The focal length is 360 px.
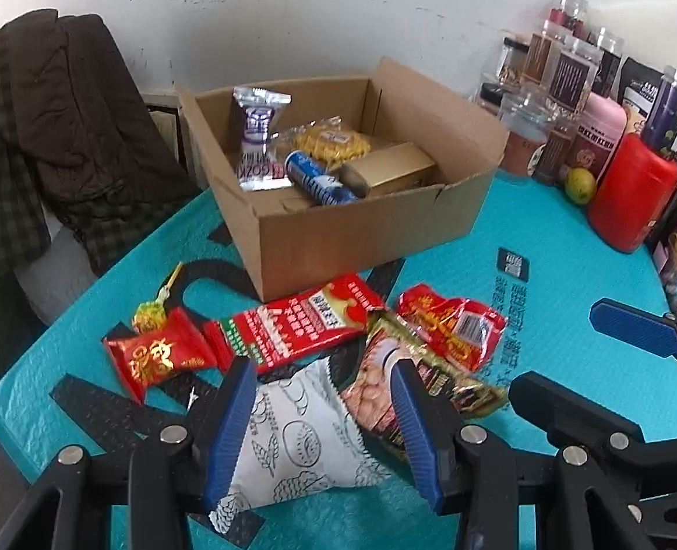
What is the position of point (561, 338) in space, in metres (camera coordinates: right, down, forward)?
(0.210, 0.060, 0.285)

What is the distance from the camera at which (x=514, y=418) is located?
23.2cm

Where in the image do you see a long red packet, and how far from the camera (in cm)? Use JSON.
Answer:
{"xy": [303, 324], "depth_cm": 25.7}

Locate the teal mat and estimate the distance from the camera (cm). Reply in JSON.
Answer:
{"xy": [524, 227], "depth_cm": 39.1}

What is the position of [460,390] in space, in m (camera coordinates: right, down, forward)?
(0.071, 0.066, 0.192)

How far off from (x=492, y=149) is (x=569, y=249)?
0.18 m

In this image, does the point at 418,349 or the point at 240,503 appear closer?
the point at 240,503

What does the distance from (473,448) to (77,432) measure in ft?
0.77

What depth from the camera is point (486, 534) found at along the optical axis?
48mm

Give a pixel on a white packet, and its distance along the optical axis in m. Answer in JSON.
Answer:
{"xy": [303, 437], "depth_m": 0.176}

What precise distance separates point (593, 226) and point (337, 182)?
1.243 ft

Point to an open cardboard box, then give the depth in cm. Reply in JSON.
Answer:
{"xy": [368, 240], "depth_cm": 27.6}

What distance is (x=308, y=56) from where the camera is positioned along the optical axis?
2.065ft

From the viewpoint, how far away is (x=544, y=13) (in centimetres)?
40.8

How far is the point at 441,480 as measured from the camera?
0.07 meters

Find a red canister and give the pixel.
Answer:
(633,196)

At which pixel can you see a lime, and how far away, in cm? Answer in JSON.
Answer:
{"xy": [581, 184], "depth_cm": 42.8}

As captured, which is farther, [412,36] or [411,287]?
[412,36]

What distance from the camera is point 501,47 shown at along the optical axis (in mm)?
488

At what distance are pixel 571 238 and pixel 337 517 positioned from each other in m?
0.42

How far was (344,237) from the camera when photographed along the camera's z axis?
25.9 cm

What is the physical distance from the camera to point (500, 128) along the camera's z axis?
0.967 feet

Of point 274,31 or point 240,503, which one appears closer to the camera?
point 240,503
